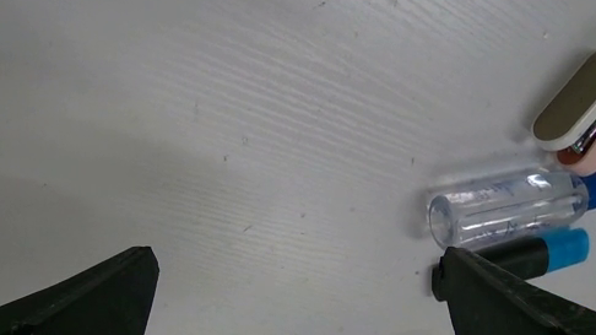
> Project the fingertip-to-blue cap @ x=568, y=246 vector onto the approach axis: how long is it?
The blue cap @ x=568, y=246 is 0.087 meters ahead.
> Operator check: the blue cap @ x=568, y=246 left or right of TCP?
That's right.
